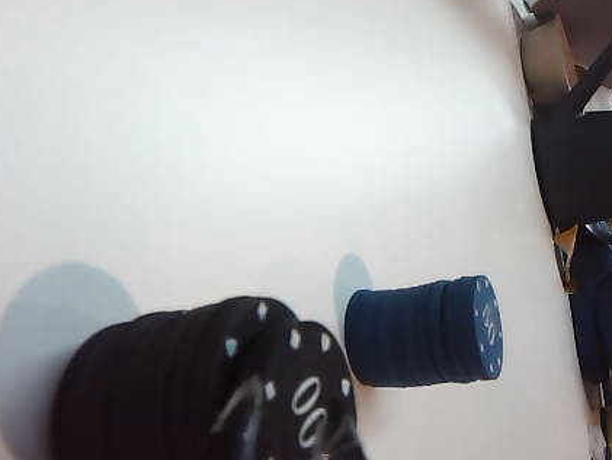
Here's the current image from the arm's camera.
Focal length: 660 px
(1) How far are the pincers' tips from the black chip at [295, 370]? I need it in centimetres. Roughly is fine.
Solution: About 3 cm.
